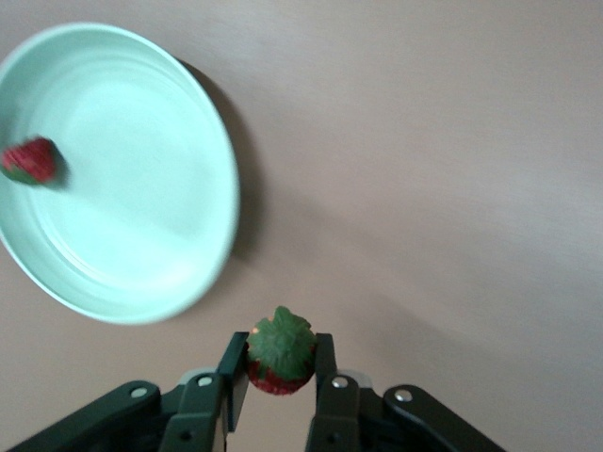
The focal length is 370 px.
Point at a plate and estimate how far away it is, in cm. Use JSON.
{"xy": [189, 245], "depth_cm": 25.8}
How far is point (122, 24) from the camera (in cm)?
24.3
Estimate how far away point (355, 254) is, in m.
0.24
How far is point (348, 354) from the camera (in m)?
0.26
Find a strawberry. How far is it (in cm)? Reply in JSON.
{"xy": [280, 351], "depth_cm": 13.8}
